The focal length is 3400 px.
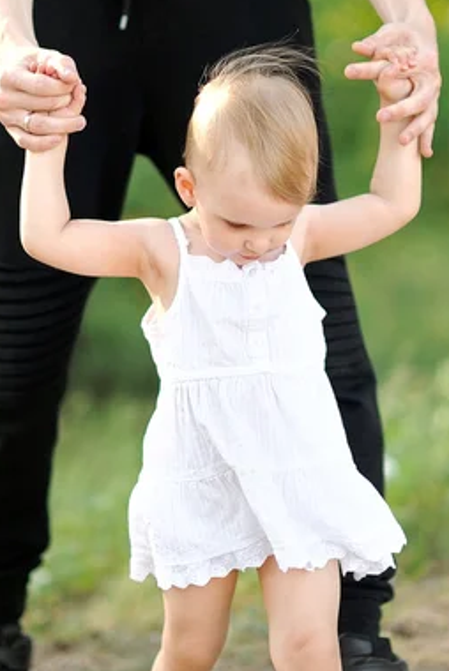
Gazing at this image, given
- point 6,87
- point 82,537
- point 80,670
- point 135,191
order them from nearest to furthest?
point 6,87, point 80,670, point 82,537, point 135,191

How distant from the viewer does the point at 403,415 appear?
452 inches

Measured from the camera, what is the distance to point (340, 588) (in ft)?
18.3

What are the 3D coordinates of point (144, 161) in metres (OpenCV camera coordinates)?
(-0.38, -0.82, 16.06)

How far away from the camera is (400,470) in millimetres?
10097

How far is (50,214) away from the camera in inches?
198

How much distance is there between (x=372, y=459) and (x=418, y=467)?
4.13 m

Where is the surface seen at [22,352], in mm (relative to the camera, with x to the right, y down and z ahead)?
(-369, 31, 6211)

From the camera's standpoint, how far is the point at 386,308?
20.3 m

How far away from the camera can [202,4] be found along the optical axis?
5.98 meters

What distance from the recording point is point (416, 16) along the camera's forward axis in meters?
5.72

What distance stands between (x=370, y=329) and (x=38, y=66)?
1418cm

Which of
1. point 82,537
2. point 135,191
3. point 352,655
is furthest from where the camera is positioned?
point 135,191

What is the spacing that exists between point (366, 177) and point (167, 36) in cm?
1269

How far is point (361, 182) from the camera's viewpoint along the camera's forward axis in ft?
60.6

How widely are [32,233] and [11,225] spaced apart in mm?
1139

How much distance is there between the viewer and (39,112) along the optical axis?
16.4 feet

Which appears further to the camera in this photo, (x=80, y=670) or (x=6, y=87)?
(x=80, y=670)

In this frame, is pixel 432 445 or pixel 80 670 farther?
pixel 432 445

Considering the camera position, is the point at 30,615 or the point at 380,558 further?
the point at 30,615

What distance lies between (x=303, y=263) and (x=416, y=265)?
16626 millimetres

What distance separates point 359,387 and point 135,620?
10.2 ft

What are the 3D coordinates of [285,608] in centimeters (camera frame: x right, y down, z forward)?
(9, 41, 514)
